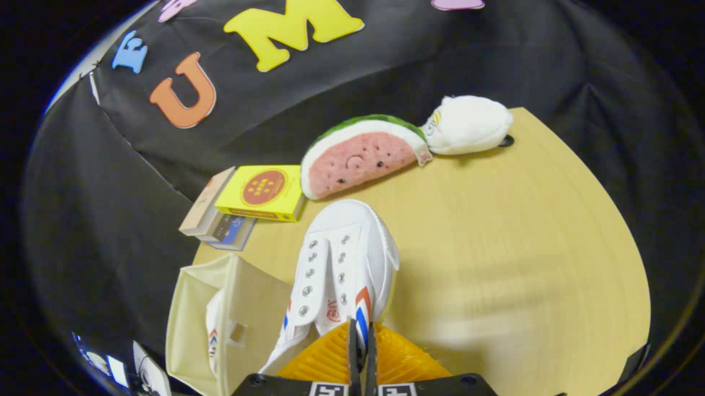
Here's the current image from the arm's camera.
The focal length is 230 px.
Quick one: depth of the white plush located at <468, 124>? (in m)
About 0.326 m
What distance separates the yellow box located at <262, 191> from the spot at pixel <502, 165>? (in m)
About 0.486 m
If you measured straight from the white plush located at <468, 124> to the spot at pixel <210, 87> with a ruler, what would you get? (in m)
About 0.783 m
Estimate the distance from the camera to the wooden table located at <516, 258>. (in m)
About 0.214 m
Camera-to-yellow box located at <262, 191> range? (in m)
About 0.496 m
